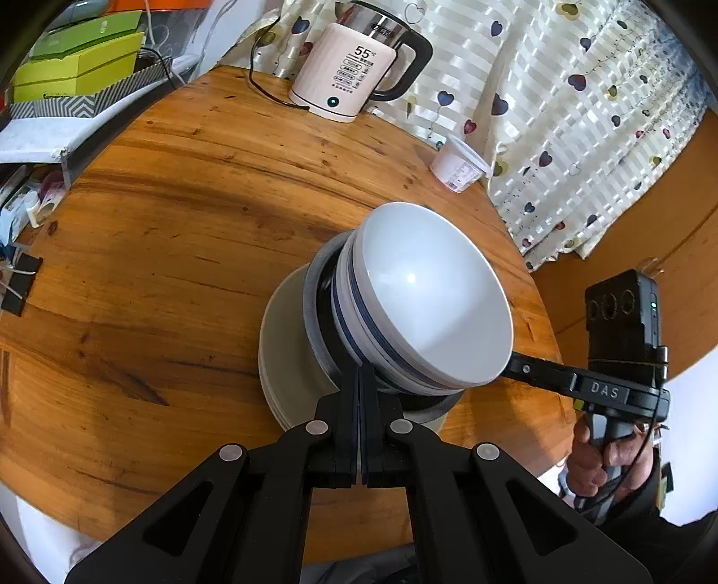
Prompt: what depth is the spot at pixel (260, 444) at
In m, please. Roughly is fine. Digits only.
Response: 0.15

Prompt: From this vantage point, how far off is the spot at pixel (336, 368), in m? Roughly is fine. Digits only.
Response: 0.12

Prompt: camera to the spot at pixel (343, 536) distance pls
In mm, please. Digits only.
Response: 134

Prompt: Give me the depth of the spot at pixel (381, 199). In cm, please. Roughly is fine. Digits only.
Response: 35

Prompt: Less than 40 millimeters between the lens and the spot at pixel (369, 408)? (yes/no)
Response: No

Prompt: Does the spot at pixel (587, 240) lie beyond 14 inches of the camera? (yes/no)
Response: Yes

